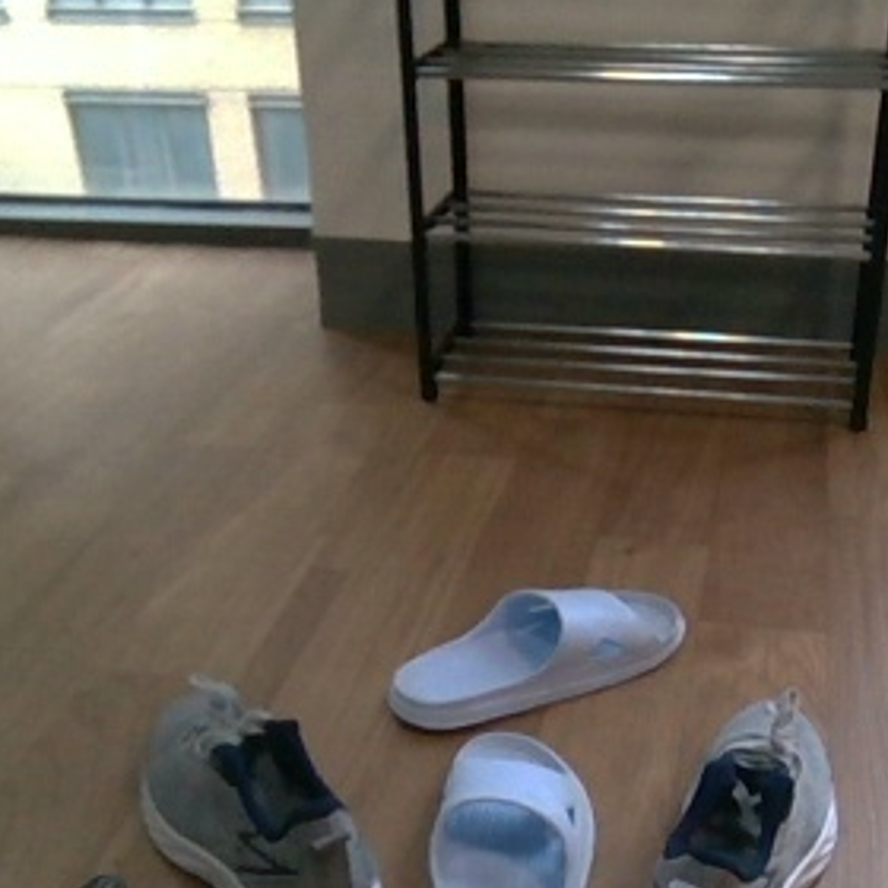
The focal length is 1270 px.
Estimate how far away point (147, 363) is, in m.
1.57
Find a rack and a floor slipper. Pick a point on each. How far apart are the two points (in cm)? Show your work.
Rack: at (819, 369), depth ≈ 156.4 cm
Floor slipper: at (550, 645), depth ≈ 96.1 cm
Gap in the image plane ≈ 47.3 cm
Depth gap = 156.4 - 96.1 = 60.3 cm
Distance = √(gap in the image plane² + depth gap²) = √(47.3² + 60.3²) = 76.6 cm
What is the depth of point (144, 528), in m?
1.22
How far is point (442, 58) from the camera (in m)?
1.36
